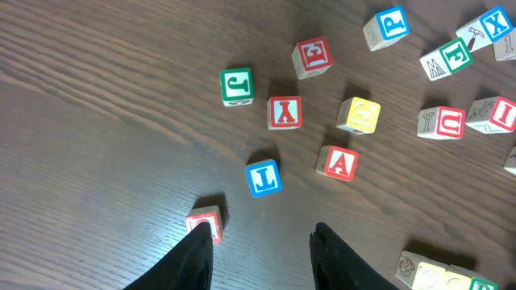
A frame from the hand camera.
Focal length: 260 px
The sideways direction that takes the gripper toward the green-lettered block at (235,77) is left.
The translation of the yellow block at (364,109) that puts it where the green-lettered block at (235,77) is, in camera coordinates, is 128 mm left, 30 mm up and 9 mm back.
